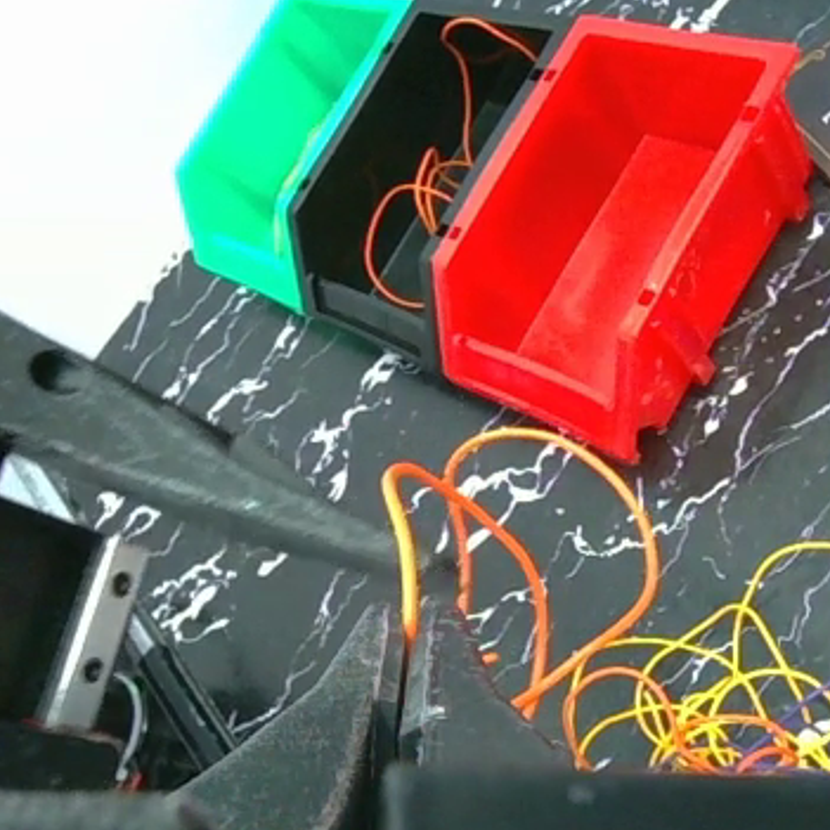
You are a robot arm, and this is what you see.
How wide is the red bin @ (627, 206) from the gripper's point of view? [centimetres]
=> Approx. 13.2 centimetres.
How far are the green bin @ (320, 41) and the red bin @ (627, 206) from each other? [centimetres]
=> Approx. 25.5 centimetres.
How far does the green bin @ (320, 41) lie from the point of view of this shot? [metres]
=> Approx. 0.651 metres.
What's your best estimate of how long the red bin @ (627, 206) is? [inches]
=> Approx. 7.3 inches.
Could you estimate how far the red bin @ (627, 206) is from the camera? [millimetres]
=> Approx. 533 millimetres.
